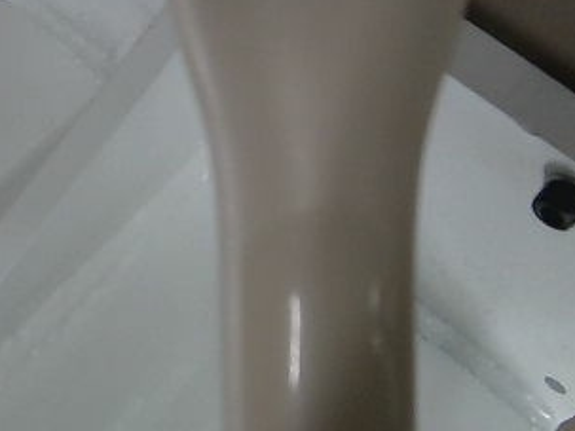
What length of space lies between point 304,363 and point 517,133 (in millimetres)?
74

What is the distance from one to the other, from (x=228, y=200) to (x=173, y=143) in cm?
6.1

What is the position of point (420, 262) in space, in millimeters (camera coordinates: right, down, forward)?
(40, 14, 268)

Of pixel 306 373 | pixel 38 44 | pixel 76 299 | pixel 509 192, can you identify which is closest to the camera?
pixel 306 373

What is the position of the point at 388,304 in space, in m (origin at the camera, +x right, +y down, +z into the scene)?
(0.018, 0.016, 0.161)

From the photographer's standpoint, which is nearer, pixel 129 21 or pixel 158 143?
pixel 158 143

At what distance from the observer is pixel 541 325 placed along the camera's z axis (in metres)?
0.244

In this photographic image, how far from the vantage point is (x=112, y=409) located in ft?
0.792

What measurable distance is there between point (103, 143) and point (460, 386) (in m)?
0.154

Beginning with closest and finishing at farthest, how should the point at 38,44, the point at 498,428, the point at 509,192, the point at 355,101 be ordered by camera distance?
the point at 355,101 → the point at 509,192 → the point at 498,428 → the point at 38,44

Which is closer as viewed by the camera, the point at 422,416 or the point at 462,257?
the point at 462,257

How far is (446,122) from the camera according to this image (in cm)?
20.2

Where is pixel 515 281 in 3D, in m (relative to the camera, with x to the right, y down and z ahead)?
(0.059, 0.017, 0.236)

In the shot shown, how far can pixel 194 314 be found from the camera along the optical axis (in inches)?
9.97

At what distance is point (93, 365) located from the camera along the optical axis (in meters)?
0.237

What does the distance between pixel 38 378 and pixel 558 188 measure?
13.7 centimetres

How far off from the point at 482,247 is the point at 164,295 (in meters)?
0.088

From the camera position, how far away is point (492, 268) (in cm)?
23.9

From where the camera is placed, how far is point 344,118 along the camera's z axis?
167 mm

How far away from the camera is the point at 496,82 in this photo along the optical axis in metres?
0.189

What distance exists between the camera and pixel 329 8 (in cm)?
16.0

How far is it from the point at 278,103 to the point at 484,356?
0.150 metres
